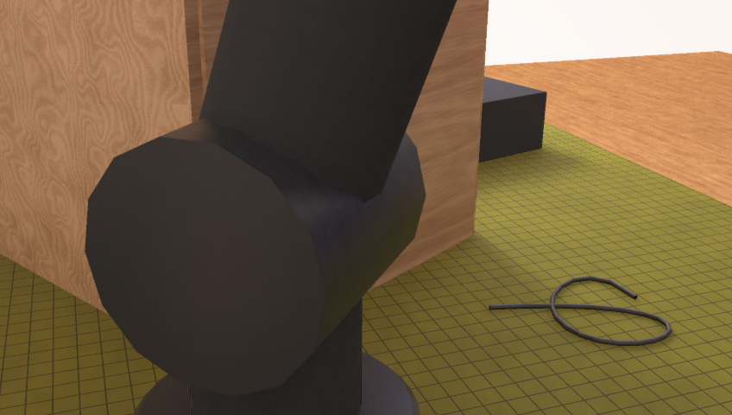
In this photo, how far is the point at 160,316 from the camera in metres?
0.32

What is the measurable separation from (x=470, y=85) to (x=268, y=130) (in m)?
0.36

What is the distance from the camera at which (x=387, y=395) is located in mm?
397

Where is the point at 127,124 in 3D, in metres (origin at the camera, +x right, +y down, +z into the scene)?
(-0.140, -0.049, 0.465)

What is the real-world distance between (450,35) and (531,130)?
0.35m

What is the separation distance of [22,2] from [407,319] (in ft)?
1.07

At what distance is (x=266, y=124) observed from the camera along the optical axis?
289mm

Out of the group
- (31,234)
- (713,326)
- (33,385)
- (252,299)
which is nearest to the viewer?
(252,299)

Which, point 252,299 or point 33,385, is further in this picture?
point 33,385

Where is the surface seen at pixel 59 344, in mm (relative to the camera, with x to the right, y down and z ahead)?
(-196, 88, 507)

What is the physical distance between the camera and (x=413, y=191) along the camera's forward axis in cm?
36.9

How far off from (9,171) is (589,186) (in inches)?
21.12

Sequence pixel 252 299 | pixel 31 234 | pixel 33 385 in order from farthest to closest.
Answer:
pixel 31 234
pixel 33 385
pixel 252 299

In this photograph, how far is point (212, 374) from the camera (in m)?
0.32

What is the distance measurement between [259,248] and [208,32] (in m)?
0.17

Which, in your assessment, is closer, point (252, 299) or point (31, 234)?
point (252, 299)

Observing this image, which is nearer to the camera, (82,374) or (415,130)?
(82,374)

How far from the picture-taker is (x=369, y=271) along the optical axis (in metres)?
0.33

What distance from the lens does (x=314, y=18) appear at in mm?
269

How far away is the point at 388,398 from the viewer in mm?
395

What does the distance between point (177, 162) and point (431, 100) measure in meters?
0.32

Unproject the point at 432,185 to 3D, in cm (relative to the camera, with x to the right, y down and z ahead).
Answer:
(5.1, -1.7, 61.2)

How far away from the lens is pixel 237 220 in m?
0.29
